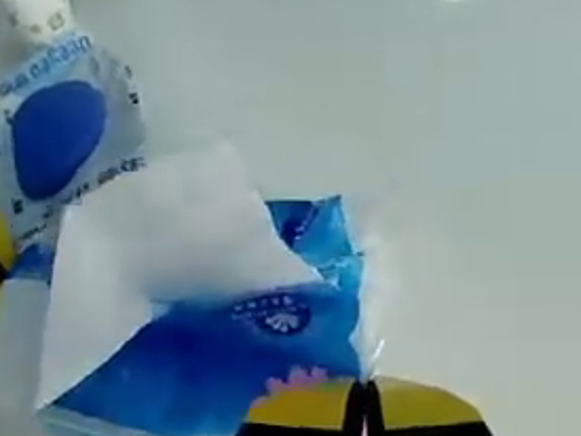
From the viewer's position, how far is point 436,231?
0.736 feet

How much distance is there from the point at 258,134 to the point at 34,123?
17.6cm

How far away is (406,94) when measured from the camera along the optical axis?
0.959 feet

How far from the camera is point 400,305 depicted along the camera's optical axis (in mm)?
202

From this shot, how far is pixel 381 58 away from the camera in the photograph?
32.1 centimetres

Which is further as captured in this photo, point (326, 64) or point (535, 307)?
point (326, 64)

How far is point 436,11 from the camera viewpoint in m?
0.362

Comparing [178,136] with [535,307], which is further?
[178,136]

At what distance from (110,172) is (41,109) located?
118 mm

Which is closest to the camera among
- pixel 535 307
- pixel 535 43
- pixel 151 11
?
pixel 535 307

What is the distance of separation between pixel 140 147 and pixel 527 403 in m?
0.246

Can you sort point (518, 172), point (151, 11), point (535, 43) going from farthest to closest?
point (151, 11)
point (535, 43)
point (518, 172)

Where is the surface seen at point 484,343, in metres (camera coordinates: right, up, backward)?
(0.087, -0.059, -0.185)

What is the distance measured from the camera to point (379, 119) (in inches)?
10.97

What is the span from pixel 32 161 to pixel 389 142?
0.784 ft

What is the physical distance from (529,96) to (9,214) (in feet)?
1.206

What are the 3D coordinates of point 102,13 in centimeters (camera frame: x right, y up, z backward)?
(-21.7, 21.8, -42.9)

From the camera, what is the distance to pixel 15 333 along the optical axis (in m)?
0.210

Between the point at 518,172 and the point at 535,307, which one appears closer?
the point at 535,307

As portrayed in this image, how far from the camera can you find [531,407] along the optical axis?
163mm

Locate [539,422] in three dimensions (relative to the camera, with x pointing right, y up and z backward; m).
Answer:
(0.104, -0.092, -0.158)

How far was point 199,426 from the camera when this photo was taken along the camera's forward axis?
0.155m

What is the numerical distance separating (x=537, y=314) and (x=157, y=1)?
45.4cm
